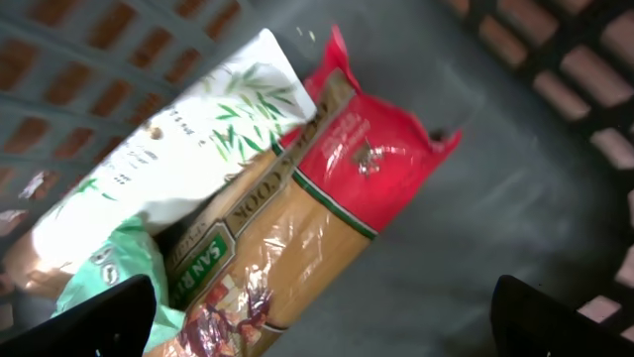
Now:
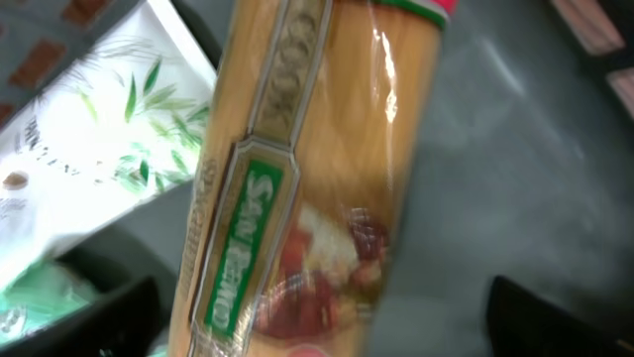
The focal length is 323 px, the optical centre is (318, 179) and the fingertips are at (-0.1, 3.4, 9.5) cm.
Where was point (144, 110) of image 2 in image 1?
[240, 92]
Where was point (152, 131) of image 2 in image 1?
[241, 100]
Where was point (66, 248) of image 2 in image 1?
[165, 220]
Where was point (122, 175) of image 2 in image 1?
[217, 135]
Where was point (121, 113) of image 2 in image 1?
[225, 90]
